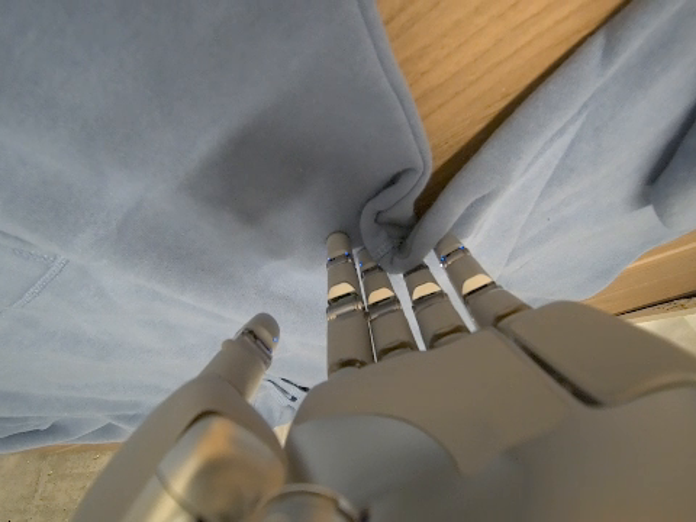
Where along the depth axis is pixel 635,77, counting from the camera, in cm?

13.9

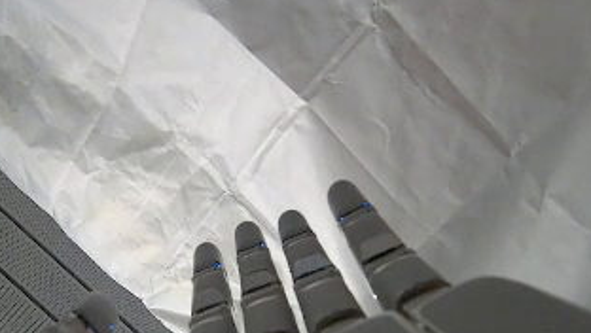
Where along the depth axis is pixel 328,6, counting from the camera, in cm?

53.3

